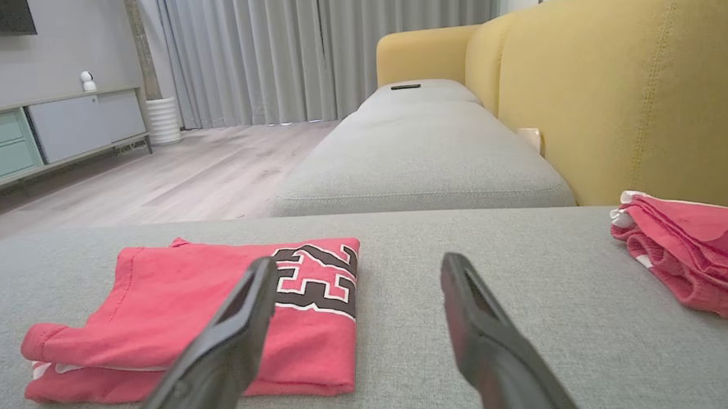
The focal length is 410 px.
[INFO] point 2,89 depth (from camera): 7.6 ft
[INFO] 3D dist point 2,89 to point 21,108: 1.5 ft
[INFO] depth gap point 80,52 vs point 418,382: 8.7 ft
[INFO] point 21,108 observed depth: 6.7 ft
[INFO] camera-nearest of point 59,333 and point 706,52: point 59,333
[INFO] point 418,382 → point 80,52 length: 11.8 ft
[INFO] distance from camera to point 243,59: 12.9 ft
